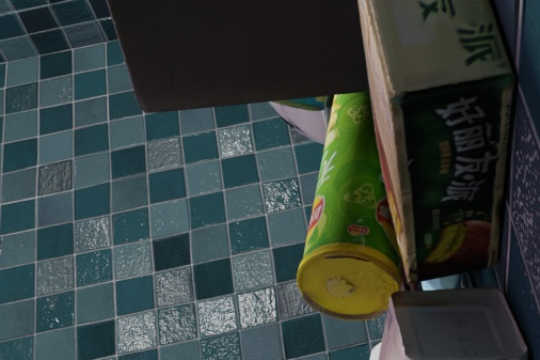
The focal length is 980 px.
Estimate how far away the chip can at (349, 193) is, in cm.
73.6
